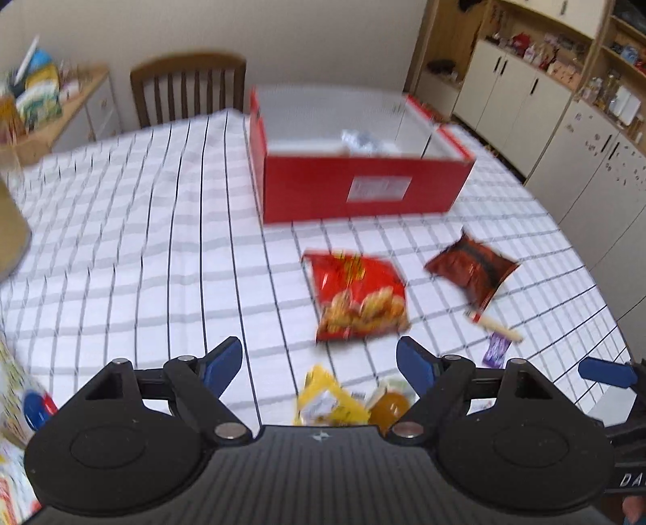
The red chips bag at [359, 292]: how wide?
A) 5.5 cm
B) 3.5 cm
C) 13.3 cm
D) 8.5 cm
D
